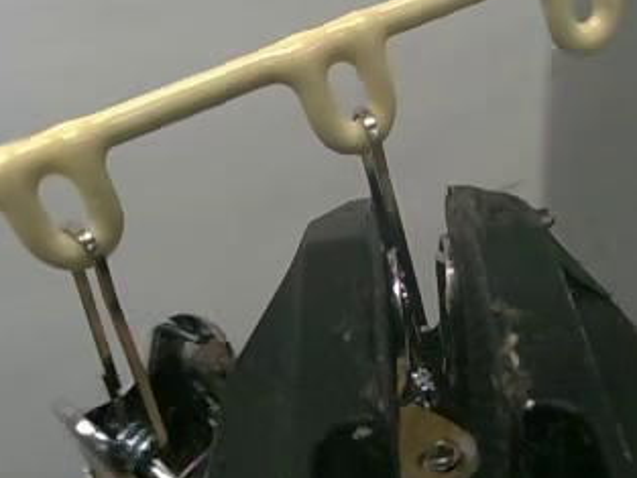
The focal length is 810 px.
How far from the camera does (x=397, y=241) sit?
9.9cm

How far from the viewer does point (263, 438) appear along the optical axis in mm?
67

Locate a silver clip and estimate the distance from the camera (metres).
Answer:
(422, 393), 0.089 metres

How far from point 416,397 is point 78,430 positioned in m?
0.064

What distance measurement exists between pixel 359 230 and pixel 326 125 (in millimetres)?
23

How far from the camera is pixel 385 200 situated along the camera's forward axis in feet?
0.345

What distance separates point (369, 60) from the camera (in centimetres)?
10.7

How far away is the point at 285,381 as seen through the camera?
7.1cm

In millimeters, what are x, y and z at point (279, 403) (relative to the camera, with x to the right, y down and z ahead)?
(-3, 14, 69)

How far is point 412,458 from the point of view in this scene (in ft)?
0.291

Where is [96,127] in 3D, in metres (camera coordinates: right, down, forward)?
(-0.028, -0.014, 0.102)

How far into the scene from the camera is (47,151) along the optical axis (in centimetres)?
10.1

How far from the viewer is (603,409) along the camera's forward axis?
0.065 meters
